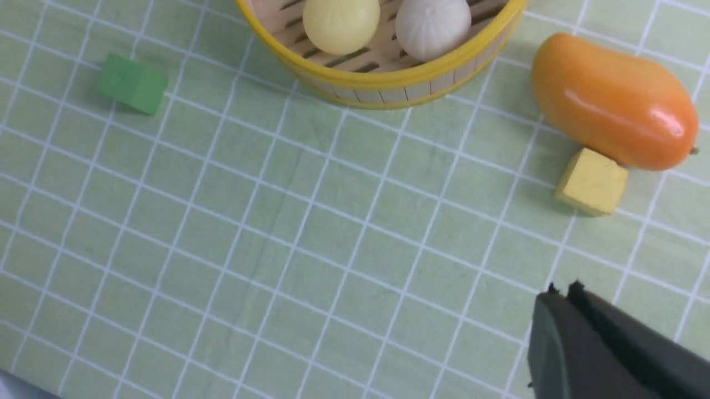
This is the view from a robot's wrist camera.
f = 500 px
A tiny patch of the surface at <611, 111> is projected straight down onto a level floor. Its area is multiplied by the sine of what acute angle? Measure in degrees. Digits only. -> 62
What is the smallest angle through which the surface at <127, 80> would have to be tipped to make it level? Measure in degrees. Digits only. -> 1
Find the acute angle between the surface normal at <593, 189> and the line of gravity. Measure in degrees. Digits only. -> 1
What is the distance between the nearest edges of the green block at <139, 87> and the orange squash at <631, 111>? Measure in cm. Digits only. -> 29.8
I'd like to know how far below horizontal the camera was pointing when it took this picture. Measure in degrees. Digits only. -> 78
